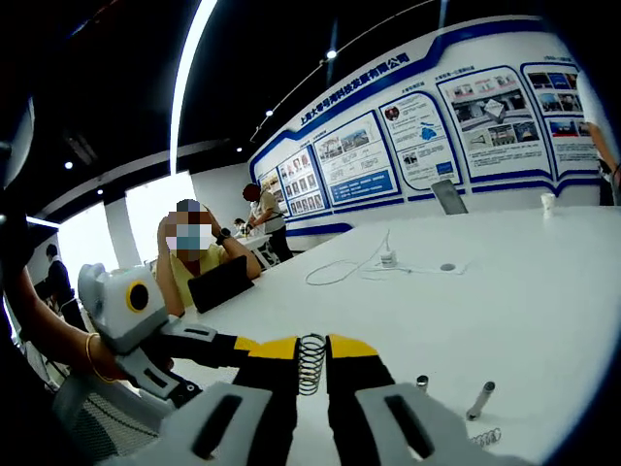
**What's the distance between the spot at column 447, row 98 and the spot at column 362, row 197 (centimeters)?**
170.4 centimeters.

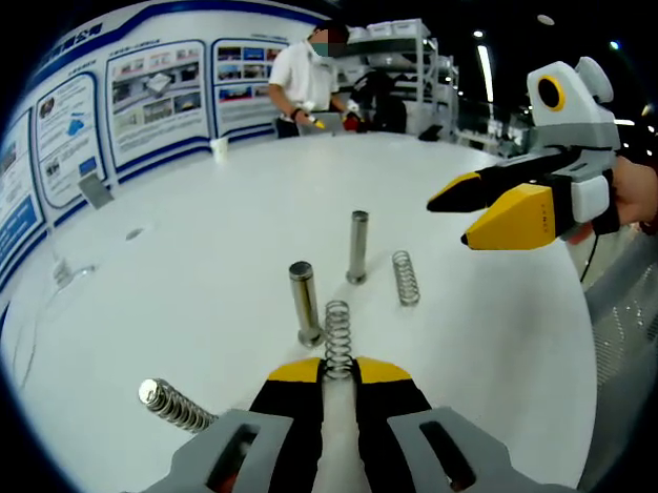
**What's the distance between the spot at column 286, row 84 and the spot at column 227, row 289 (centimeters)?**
143.1 centimeters.

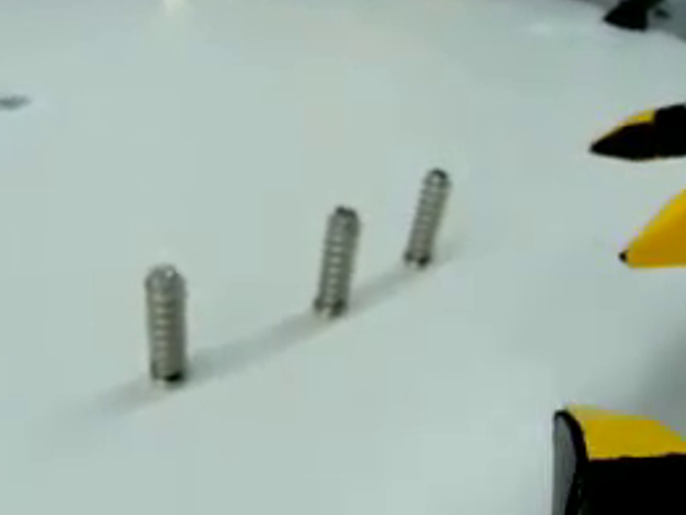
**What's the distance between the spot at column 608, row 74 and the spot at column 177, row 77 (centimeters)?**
65.9 centimeters.

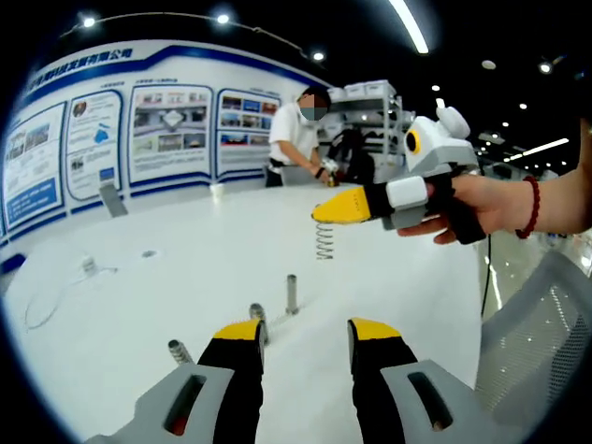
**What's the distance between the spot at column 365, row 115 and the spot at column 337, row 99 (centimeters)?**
148.9 centimeters.

